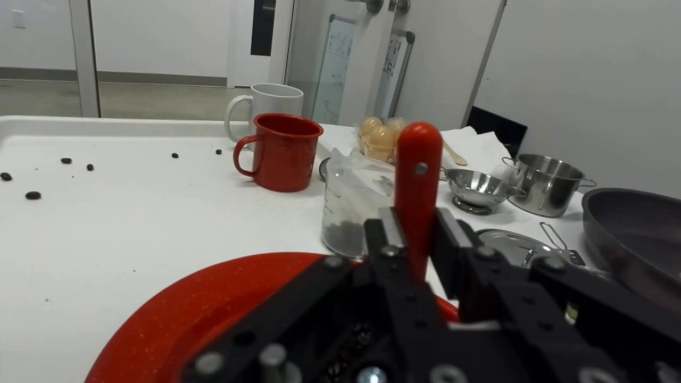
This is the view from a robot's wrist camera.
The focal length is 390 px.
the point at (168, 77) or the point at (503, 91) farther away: the point at (168, 77)
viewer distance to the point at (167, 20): 288.0 cm
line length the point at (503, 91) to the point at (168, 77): 273.8 cm
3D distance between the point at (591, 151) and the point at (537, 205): 46.9 cm
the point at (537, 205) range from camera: 56.0 cm
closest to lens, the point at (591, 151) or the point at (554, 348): the point at (554, 348)
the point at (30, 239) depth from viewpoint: 34.2 cm
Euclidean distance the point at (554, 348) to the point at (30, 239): 41.0 cm
